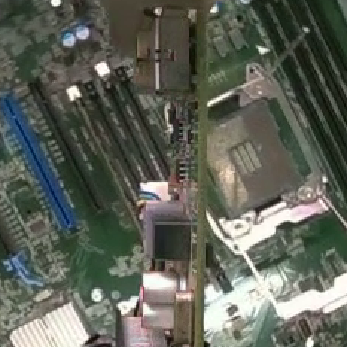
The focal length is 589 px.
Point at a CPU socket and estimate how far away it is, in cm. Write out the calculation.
Pixel: (262, 143)
Opposite edges: (213, 230), (321, 172)
Size in pixels = sqrt((321 - 213)**2 + (230 - 172)**2) = 123 px
Physical size ~ 7.5 cm
Depth = focal length * physical size / size in pixels = 589 * 7.5 / 123 = 35.9 cm
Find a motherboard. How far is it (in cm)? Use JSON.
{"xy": [2, 268], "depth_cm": 36.7}
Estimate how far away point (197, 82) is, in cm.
11.6
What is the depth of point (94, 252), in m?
0.37
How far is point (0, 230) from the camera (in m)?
0.35
